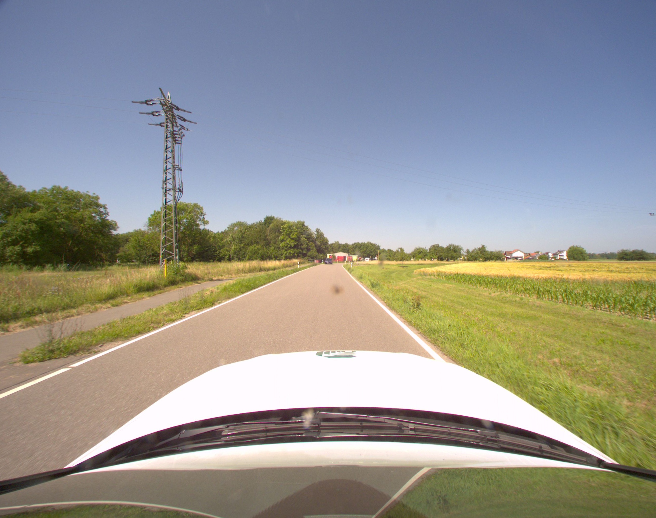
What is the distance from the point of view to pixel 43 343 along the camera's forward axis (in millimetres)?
4873

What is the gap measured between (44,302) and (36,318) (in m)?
1.26

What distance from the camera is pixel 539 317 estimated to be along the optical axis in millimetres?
9137

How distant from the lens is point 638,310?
1038 centimetres

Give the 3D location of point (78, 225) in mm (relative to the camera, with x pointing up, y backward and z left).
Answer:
(5526, -43383, 45000)

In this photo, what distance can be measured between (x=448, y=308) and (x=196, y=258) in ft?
222

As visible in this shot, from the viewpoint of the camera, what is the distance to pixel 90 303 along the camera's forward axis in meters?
9.61

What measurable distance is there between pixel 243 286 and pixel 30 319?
6.75 meters

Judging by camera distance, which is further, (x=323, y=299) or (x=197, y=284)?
(x=197, y=284)

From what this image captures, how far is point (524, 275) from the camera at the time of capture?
2592 centimetres

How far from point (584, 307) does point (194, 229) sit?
73.4 meters

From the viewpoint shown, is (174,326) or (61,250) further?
(61,250)

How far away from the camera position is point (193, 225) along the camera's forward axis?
60.2 meters

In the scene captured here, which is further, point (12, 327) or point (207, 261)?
point (207, 261)

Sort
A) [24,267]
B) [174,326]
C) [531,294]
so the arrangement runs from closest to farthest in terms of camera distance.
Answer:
[174,326], [531,294], [24,267]

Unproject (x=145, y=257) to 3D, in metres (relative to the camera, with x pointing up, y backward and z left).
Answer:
(0.05, -53.35, 40.73)

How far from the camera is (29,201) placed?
32.9 m

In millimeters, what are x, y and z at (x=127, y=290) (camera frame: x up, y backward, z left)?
(-1570, -11963, 10016)

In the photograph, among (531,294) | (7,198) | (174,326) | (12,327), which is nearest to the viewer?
(174,326)

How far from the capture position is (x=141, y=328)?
5.64 meters

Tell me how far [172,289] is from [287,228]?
63997mm

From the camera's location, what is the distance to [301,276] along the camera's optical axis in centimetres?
2131

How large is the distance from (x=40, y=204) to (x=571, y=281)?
212 feet
